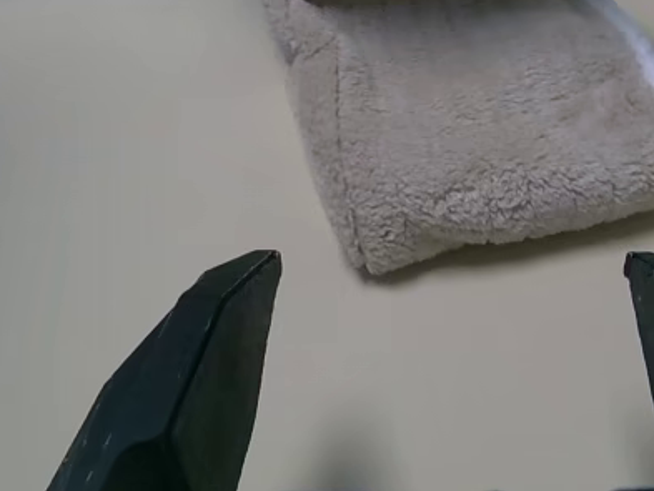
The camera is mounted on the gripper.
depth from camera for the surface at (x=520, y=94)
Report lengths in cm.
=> About 22.9 centimetres
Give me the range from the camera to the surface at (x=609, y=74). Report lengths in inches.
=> About 9.1 inches
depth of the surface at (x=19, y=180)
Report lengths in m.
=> About 0.224 metres
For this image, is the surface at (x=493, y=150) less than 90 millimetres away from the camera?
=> Nope
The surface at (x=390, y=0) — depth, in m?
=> About 0.277 metres
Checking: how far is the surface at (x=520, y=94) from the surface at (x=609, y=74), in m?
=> About 0.036 metres
